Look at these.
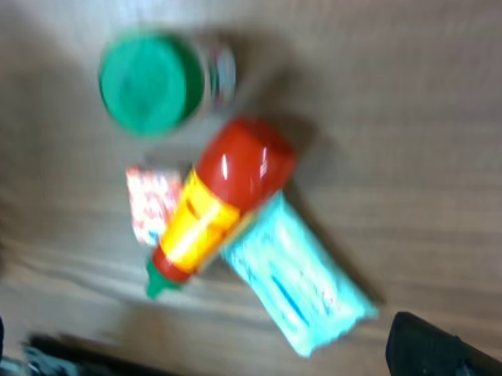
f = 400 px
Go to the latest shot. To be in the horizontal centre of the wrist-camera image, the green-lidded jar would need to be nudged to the right.
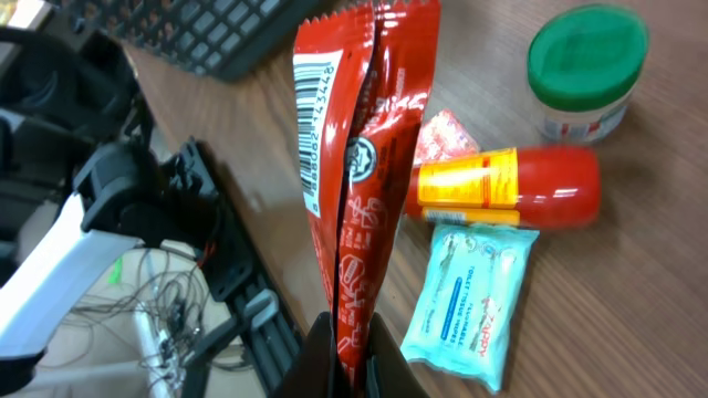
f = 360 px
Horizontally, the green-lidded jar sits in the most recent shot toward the right.
